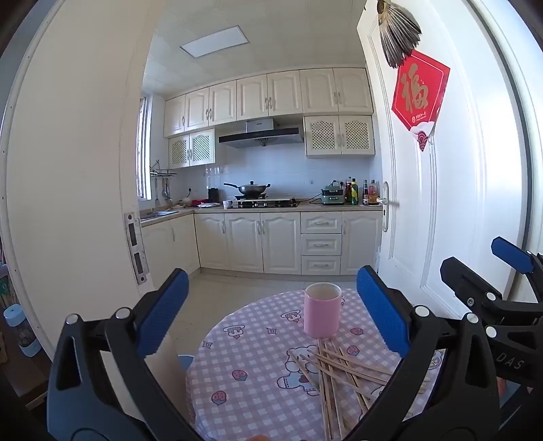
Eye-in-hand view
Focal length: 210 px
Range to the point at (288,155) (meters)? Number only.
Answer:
2.49
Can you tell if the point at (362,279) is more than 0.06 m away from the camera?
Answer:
yes
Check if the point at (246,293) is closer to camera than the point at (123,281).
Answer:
no
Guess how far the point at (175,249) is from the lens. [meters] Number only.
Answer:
1.93
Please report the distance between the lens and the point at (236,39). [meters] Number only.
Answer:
1.36
